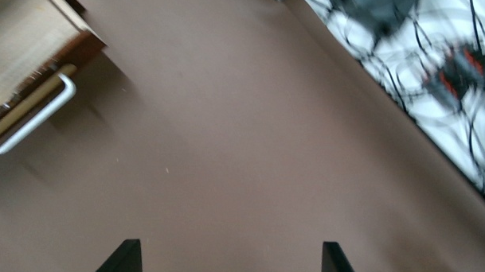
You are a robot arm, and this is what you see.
[INFO] claw alignment to the handle @ (54, 106) (mm; use signs: + is right and up): -300, 71
[INFO] remaining gripper advance to the handle @ (54, 106) (mm): 327
